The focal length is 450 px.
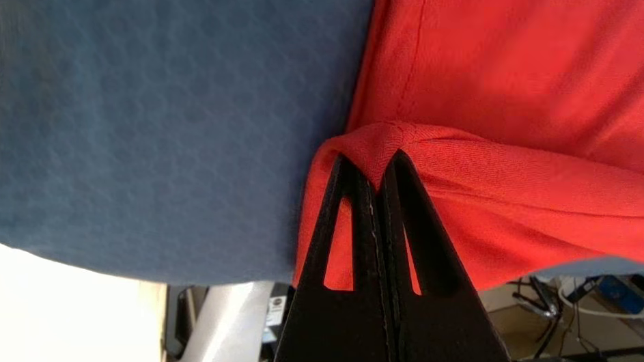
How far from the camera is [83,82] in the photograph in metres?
0.13

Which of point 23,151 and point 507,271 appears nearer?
point 23,151

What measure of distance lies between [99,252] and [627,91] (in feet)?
0.74

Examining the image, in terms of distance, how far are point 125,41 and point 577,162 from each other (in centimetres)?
17.2

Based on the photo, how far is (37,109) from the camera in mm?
132

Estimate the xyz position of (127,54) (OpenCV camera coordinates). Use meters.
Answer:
(-0.054, -0.035, 0.123)

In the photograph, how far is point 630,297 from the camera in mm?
1377

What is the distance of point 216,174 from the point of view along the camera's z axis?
0.486ft

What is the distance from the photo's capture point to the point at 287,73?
131 mm

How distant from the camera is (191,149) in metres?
0.14

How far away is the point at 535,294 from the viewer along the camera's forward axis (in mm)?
630

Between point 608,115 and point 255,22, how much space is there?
158mm

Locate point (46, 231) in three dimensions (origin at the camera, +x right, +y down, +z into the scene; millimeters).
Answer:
(-97, 18, 157)

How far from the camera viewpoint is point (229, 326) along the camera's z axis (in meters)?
0.64

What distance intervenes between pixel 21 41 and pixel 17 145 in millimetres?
32

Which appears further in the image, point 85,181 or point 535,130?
point 535,130

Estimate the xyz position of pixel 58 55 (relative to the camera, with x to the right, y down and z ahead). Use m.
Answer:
(-0.074, -0.035, 0.124)

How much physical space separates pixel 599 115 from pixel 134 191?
7.40 inches

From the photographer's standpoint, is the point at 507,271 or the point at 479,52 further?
the point at 507,271

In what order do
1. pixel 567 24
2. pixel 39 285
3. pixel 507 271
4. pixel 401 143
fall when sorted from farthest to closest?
pixel 39 285
pixel 507 271
pixel 567 24
pixel 401 143

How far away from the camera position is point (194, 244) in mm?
171

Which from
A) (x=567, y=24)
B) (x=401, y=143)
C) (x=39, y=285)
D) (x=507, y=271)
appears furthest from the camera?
(x=39, y=285)
